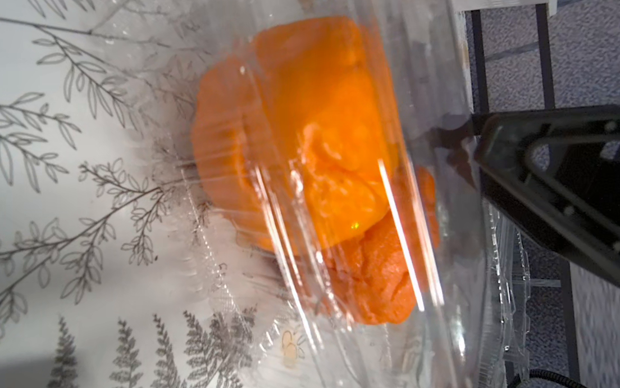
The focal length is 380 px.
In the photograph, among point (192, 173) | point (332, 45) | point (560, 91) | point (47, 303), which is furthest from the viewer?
point (560, 91)

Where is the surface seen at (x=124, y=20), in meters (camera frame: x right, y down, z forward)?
(-0.058, -0.051, 0.111)

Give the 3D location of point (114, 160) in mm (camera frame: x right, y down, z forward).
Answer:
(-58, -9, 104)

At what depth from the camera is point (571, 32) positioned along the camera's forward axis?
671 millimetres

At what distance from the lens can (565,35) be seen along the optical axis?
67.4 centimetres

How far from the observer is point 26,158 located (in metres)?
0.082

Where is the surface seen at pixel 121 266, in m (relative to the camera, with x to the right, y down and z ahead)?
(-0.056, 0.020, 0.103)

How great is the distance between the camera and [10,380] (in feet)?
0.244

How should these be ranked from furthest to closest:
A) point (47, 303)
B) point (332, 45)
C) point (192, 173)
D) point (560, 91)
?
point (560, 91) > point (192, 173) > point (332, 45) > point (47, 303)

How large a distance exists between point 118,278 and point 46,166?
3.6 centimetres

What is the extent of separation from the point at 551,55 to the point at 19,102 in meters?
0.760

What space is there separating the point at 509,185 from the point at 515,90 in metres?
0.642

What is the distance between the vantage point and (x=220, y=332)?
0.137 metres

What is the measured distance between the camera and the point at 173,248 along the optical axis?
0.120 m

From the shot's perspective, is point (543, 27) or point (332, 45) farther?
point (543, 27)

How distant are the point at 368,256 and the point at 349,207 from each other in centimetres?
2.3

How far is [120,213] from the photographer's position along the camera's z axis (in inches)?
4.08

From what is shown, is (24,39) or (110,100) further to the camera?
(110,100)

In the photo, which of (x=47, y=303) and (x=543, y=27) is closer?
(x=47, y=303)

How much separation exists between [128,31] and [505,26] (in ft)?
2.391

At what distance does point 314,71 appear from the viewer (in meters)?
0.100

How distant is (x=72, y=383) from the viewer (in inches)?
3.42

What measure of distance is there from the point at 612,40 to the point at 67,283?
77.3 cm
